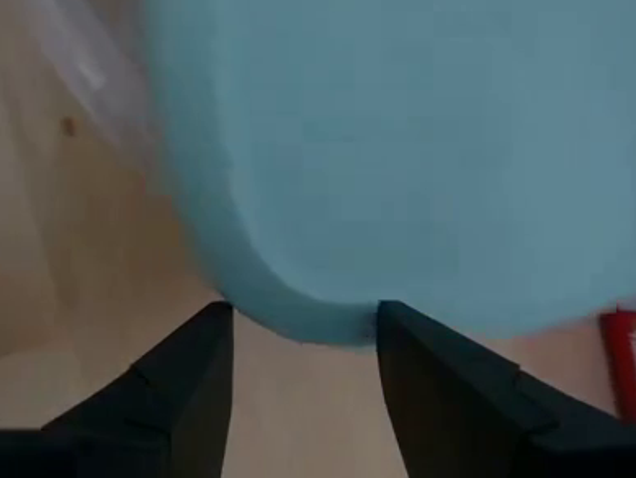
Prompt: camera to the point at column 2, row 336 distance pls
(in inches) Number only.
Response: 5

Prompt: Give the depth of the point at column 51, row 120 relative to the camera. (in inches) Number only.
Response: 6

Prompt: Is the point at column 314, row 444 less than 4 inches away from where the picture was taken?
Response: no

Prompt: Which has more distance from the camera: the point at column 69, row 246 or the point at column 398, row 375?
Response: point at column 69, row 246

Prompt: I'd like the distance from the camera to the point at column 82, row 38. (in inches) Number only.
Response: 6

Prompt: From the point at column 398, row 375, how far is the point at column 2, row 336 in inches? Number only.
Response: 4

Prompt: Please compute the straight-line distance between the point at column 314, row 444 and the point at column 2, row 382. (in inches) Number only.
Response: 4

